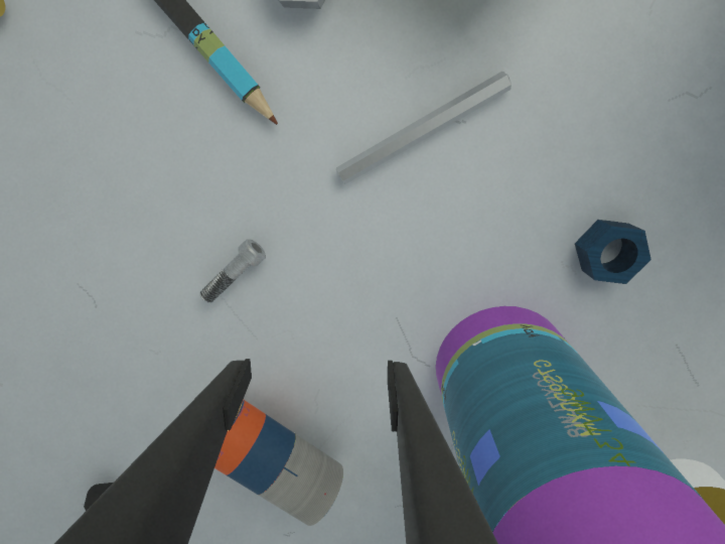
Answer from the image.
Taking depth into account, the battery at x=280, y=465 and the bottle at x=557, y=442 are 10.5 cm apart.
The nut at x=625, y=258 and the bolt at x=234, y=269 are 13.7 cm apart.
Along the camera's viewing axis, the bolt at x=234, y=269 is 15.7 cm out.
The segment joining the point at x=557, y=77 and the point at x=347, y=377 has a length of 13.0 cm.
